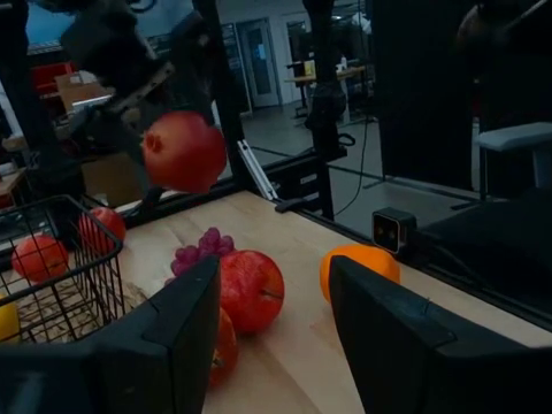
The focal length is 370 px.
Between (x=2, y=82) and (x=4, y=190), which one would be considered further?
(x=4, y=190)

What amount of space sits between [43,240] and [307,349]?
17.75 inches

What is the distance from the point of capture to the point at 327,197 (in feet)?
3.02

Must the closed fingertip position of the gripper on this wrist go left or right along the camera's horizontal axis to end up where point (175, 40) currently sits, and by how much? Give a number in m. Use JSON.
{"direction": "left", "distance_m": 0.103}

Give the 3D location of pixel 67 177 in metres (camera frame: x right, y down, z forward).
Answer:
(-0.372, -0.052, 0.634)

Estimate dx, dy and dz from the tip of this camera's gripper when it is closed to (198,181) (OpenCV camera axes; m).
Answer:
(-0.081, -0.046, 0.265)

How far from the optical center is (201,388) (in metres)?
0.08

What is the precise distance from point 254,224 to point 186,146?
0.31 meters

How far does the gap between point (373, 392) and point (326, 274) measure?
1.046 ft

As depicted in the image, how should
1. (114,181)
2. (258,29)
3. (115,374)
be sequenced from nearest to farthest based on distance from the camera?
(115,374) → (114,181) → (258,29)

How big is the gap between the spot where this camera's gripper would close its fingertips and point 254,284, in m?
0.26

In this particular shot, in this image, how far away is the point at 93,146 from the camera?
1.318 ft

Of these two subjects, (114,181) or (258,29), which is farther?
(258,29)

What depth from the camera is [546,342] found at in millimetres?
317

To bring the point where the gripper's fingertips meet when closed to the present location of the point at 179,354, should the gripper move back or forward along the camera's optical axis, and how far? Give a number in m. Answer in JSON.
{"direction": "back", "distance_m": 0.049}

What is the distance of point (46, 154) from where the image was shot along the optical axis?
0.62 metres

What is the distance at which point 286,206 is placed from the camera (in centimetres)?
68.5

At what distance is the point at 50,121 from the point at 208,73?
0.40 m

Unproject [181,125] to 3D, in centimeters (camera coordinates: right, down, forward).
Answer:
(-9.3, -7.9, 36.0)

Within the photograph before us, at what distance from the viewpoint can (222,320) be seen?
0.32m

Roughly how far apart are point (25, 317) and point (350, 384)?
432 millimetres

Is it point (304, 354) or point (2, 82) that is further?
point (2, 82)

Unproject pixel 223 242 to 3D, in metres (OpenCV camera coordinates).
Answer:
(-0.074, 0.049, 0.514)

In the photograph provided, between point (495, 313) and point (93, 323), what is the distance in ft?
1.44

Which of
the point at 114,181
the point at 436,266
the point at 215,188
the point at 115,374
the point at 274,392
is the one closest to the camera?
the point at 115,374

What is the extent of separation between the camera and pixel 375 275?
3.63 inches

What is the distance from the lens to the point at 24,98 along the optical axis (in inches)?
22.94
